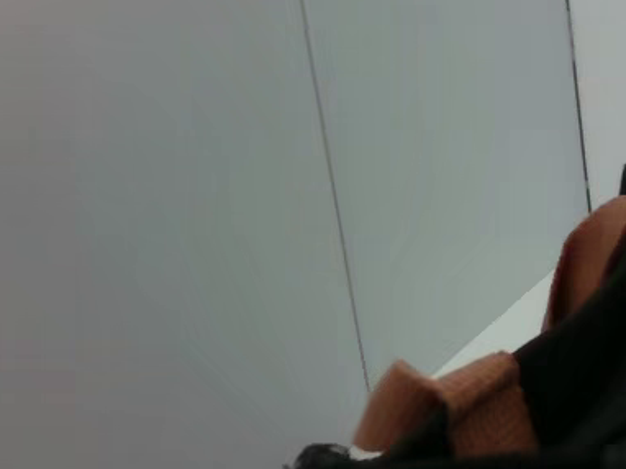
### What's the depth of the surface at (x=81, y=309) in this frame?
Around 17.4 inches.

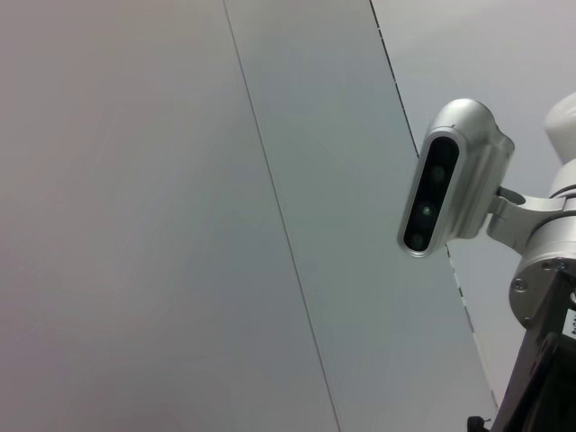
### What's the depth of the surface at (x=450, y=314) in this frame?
Around 32.4 inches.

